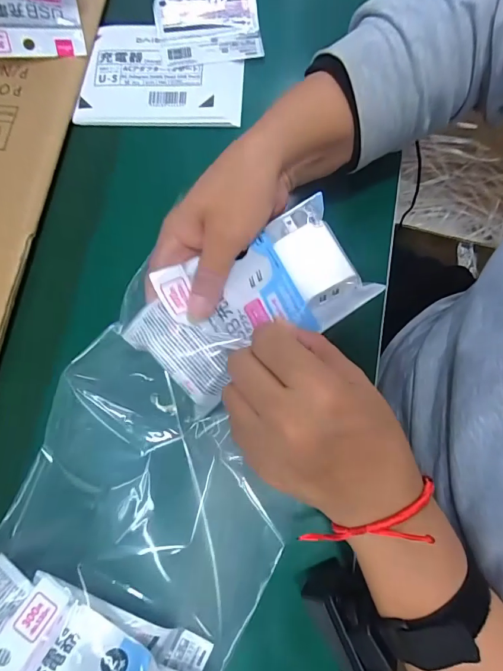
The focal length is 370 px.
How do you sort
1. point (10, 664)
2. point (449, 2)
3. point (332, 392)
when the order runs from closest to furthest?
point (332, 392) < point (10, 664) < point (449, 2)

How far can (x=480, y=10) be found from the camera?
0.789 feet

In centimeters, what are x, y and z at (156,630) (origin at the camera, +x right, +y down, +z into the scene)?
(-6.5, 20.5, 24.1)

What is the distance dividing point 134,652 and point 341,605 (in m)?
0.136

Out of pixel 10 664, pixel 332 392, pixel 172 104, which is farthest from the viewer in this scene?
pixel 172 104

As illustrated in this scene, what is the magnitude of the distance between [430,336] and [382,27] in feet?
0.758

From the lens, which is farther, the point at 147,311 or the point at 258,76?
the point at 258,76

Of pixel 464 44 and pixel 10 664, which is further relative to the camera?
pixel 464 44

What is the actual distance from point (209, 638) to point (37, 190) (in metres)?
0.454

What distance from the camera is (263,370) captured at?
0.184 meters

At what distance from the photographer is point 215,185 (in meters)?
0.244

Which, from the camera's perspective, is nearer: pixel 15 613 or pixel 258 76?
pixel 15 613

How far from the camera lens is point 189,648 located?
0.244 m

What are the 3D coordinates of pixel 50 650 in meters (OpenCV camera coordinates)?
(-0.124, 0.197, 0.219)

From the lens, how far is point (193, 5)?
38.6 centimetres

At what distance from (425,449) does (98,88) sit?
0.447 meters

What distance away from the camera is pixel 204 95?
0.370 meters

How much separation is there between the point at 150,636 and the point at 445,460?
0.245 metres

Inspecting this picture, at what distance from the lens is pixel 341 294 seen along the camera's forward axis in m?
0.246

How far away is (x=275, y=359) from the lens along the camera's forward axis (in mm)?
182

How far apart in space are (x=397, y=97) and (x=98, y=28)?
1.050ft

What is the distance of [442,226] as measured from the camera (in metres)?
1.024

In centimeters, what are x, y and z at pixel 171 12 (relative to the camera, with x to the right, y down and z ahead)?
(-7.5, -30.7, 38.9)
